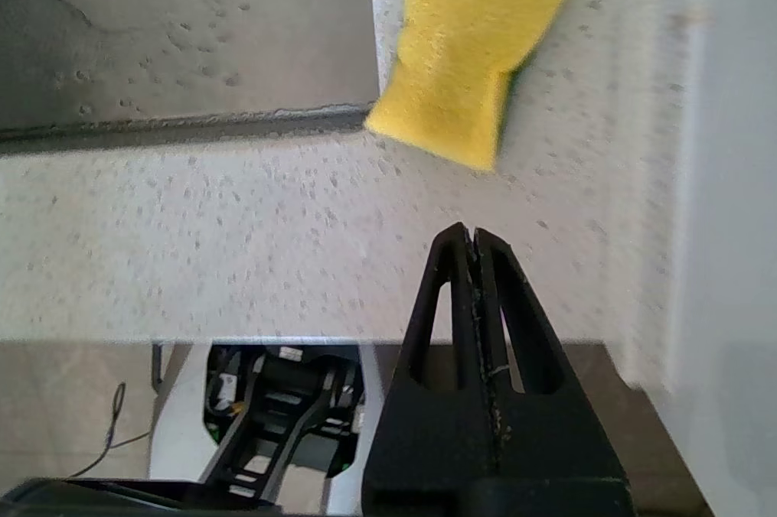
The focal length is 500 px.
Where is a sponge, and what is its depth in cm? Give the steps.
Position in the image: (460, 63)
Opposite edges: (399, 32), (515, 75)
Size in the image = √((515 - 399)² + (75 - 32)²) = 124 px
Real size ≈ 5.3 cm
Depth = focal length × real size / size in the image = 500 × 5.3 / 124 = 21.4 cm
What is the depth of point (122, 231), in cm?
26.0
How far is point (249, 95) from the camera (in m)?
0.434
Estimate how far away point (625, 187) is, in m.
0.217
